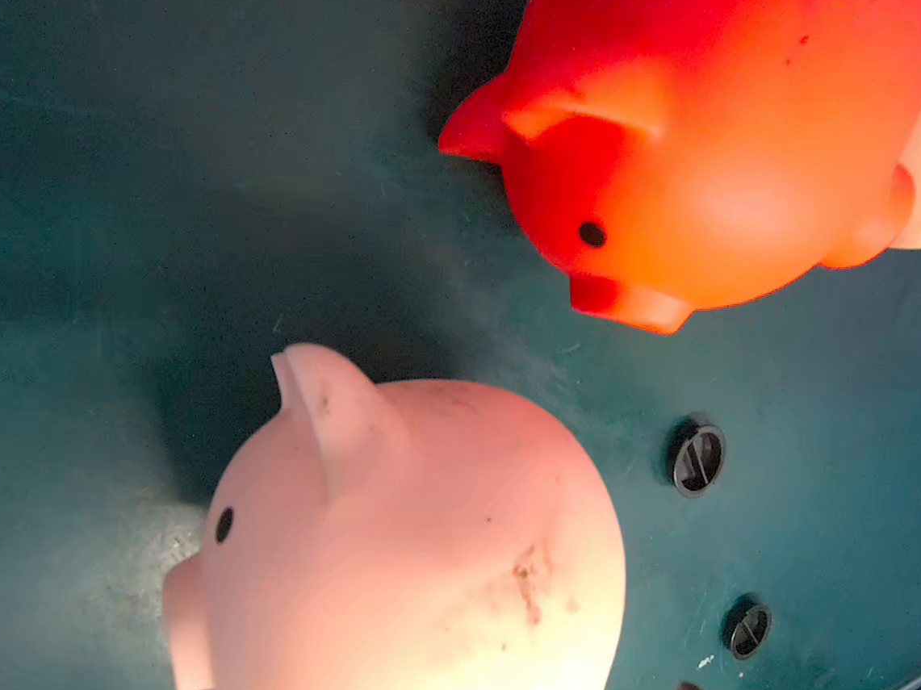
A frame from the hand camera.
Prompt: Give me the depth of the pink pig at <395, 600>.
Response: about 10.7 centimeters

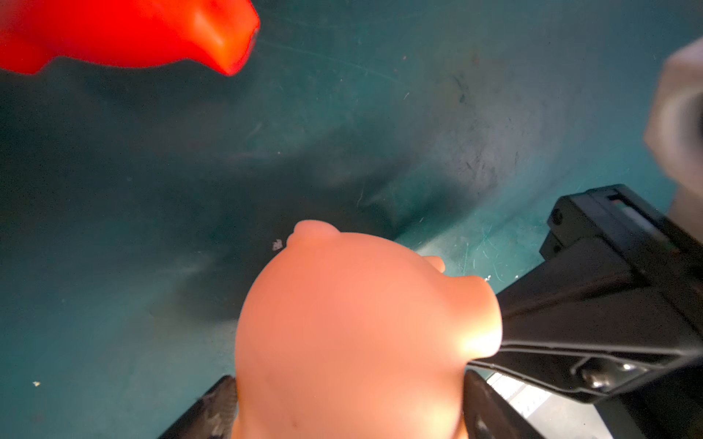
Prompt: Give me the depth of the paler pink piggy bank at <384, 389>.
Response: about 7.8 centimeters

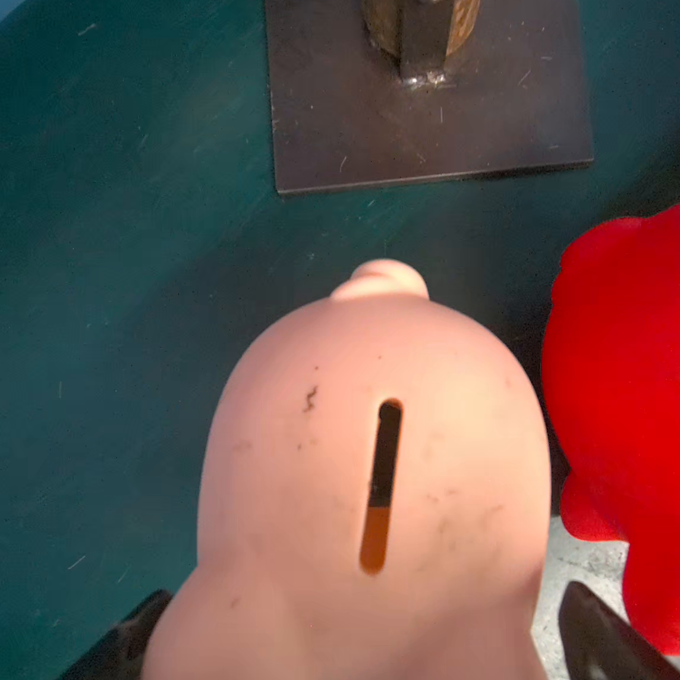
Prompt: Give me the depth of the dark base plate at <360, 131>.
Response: about 18.3 centimeters

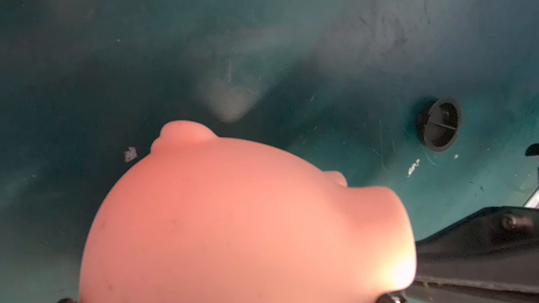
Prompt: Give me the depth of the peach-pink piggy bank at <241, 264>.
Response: about 8.3 centimeters

